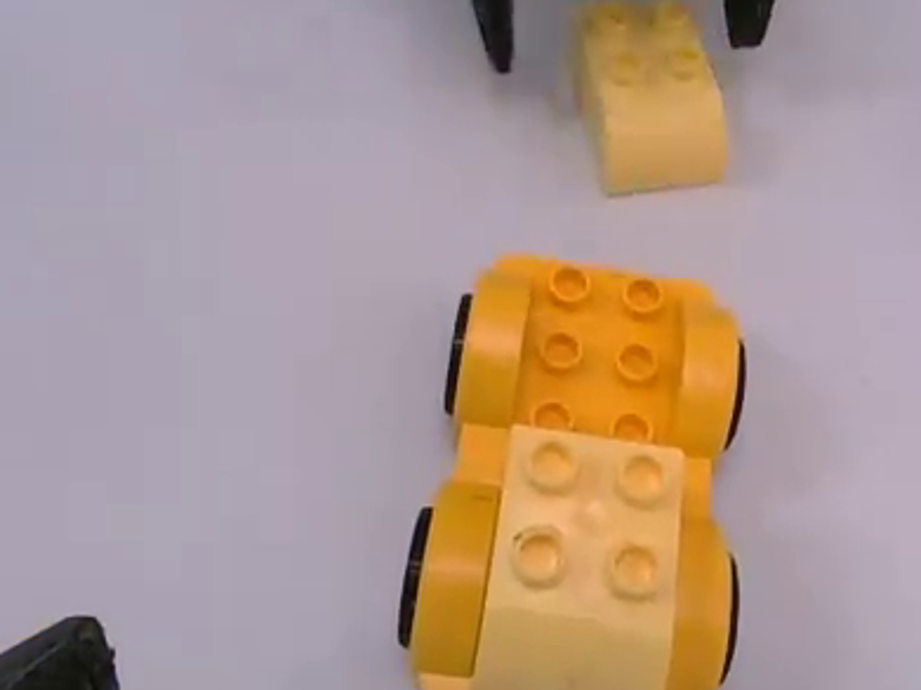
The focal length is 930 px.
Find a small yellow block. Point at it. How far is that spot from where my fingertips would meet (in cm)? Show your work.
Where the fingertips would meet: pixel (567, 665), depth ~ 9.5 cm
Small yellow block: pixel (644, 78), depth ~ 23.3 cm
Forward = object depth - fingertip depth = 23.3 - 9.5 = 13.8 cm
Right of the fingertips ~ 2.0 cm
Down from the fingertips ~ -9.7 cm
Distance = sqrt(forward**2 + right**2 + down**2) = sqrt(13.8**2 + 2.0**2 + (-9.7)**2) = 17.0 cm
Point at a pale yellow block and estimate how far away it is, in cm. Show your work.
Pixel: (582, 596)
Edge pixels: (490, 570), (674, 599)
Size in pixels = sqrt((674 - 490)**2 + (599 - 570)**2) = 186 px
True size ~ 3.1 cm
Depth = focal length * true size / size in pixels = 930 * 3.1 / 186 = 15.5 cm
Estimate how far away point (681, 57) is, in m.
0.236
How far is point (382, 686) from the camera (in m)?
0.181
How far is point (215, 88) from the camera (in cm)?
24.5
